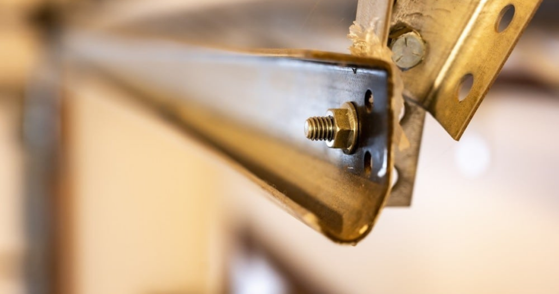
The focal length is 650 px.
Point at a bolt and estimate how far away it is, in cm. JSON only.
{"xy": [335, 128], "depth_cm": 28.0}
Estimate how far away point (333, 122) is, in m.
0.282
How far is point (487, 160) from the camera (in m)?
0.419
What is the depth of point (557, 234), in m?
0.372
